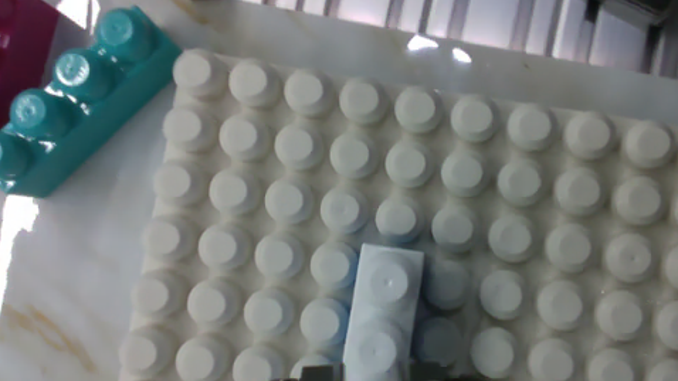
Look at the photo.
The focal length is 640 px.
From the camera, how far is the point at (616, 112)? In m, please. 0.379 m
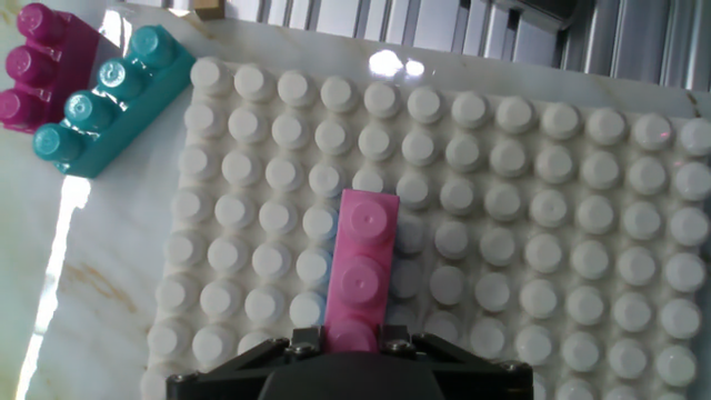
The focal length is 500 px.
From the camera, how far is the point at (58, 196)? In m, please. 0.401 m
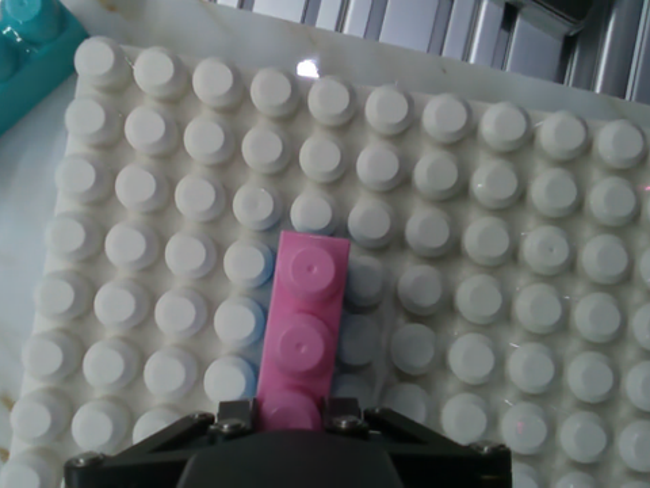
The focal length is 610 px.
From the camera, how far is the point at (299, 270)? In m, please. 0.257 m
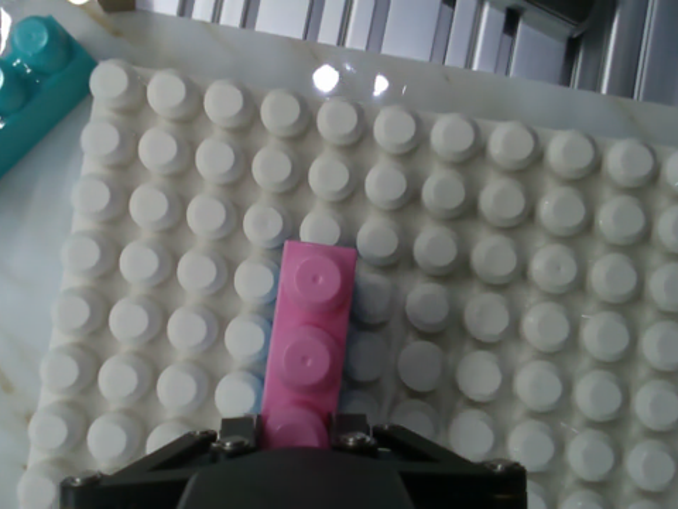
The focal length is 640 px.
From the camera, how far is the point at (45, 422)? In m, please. 0.333 m
